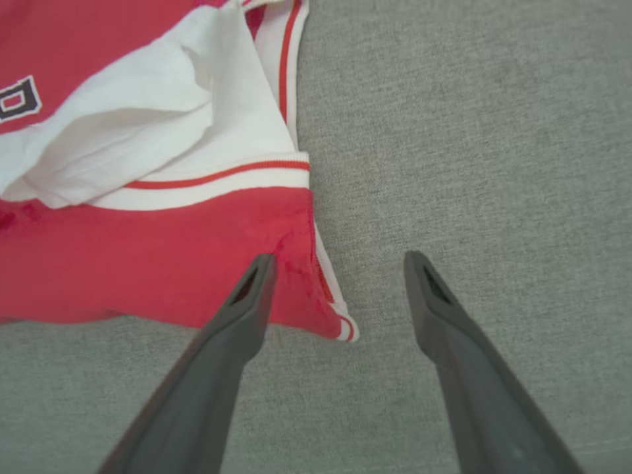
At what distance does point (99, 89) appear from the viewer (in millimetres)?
126

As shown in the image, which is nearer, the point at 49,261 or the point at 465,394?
the point at 465,394

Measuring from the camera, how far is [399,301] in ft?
0.428

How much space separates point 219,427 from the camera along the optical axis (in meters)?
0.067

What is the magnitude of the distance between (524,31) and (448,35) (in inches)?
1.27

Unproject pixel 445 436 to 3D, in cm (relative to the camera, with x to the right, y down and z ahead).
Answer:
(5.2, 8.0, 12.8)

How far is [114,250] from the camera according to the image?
0.148m

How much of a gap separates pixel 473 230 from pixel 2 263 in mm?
220

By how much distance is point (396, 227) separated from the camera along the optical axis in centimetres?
13.3

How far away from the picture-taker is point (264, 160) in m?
0.133

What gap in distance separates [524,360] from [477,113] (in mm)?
101

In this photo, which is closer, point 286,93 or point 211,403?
point 211,403

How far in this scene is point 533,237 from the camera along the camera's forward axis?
124 millimetres

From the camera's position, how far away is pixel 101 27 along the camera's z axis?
0.549ft

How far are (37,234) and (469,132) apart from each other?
0.677ft

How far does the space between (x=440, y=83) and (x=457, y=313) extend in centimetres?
10.4

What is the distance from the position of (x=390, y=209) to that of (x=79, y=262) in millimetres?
142

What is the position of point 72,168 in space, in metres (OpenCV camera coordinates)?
(-0.102, -0.029, 0.137)

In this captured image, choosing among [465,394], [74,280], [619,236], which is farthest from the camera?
[74,280]

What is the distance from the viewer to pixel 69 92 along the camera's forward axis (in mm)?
168

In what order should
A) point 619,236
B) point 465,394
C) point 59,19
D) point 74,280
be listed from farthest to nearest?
1. point 59,19
2. point 74,280
3. point 619,236
4. point 465,394

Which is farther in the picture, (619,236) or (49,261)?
(49,261)

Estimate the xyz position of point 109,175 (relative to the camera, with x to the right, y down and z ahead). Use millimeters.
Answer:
(-89, -27, 142)
